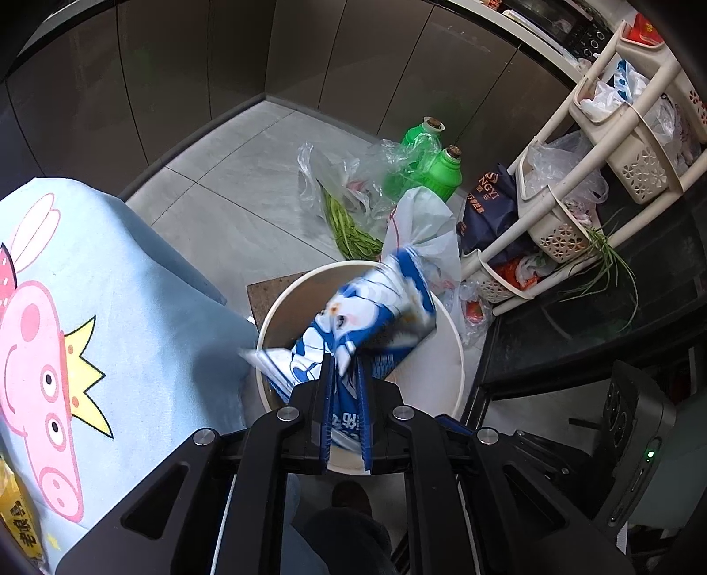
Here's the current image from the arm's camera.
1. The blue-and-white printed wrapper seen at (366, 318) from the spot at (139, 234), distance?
22.1 cm.
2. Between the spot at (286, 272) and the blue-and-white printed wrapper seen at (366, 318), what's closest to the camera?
The blue-and-white printed wrapper seen at (366, 318).
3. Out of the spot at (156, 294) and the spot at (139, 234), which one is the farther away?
The spot at (139, 234).
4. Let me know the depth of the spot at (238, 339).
18.3 cm.
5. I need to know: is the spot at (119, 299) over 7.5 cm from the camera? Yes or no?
Yes.
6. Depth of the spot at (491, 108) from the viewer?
68.7 cm.
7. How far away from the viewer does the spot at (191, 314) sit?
13.7 cm.
